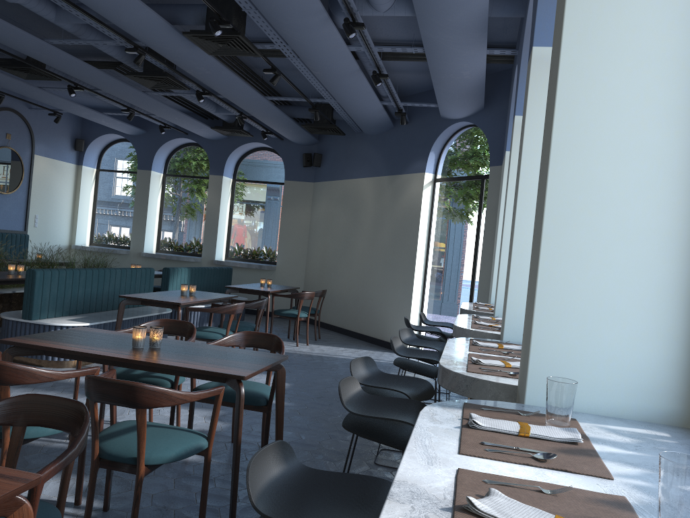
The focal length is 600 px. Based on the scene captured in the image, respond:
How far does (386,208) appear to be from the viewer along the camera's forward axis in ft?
31.1

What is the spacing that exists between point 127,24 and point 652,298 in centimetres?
550

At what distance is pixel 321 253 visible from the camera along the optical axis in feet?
36.4

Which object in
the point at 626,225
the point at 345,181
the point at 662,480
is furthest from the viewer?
the point at 345,181

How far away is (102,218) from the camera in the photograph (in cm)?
1308

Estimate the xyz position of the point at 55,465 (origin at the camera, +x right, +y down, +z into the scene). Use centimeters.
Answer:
(-85, 61, 175)

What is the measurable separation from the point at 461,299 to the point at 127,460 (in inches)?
243

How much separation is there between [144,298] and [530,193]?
4.08 metres

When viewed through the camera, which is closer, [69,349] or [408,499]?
[408,499]

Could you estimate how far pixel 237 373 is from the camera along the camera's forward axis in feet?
9.89

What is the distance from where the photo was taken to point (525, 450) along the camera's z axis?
1376 millimetres

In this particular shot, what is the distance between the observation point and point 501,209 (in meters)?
6.54

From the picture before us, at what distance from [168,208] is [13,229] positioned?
2.94 meters

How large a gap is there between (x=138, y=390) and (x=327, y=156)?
356 inches

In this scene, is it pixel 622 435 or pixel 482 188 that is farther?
pixel 482 188

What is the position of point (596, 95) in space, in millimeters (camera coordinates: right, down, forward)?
(770, -500, 1829)

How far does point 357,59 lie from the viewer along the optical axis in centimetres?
739

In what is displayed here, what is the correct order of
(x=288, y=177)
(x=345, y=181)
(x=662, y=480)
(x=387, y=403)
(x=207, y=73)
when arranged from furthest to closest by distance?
(x=288, y=177) > (x=345, y=181) > (x=207, y=73) > (x=387, y=403) > (x=662, y=480)

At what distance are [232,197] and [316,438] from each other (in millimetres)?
8600

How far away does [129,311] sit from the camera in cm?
712

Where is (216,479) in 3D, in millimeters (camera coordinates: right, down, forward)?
(-760, 1307, 3539)

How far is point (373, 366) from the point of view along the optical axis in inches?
132

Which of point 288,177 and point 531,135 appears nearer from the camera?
point 531,135
